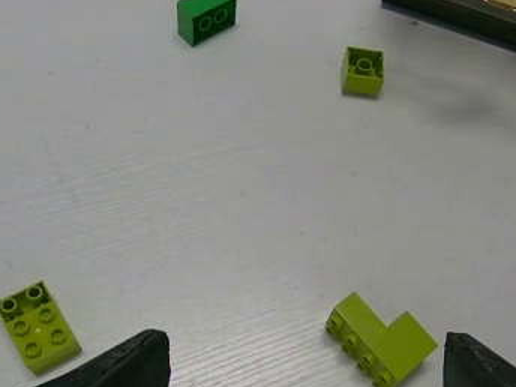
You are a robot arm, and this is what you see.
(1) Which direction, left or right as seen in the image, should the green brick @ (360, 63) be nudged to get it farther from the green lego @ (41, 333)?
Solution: right
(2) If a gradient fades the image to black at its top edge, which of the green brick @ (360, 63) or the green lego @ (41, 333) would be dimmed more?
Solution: the green brick
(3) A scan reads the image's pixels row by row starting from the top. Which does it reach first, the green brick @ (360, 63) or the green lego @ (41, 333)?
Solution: the green brick
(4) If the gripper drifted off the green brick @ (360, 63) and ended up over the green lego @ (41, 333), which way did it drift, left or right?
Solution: left
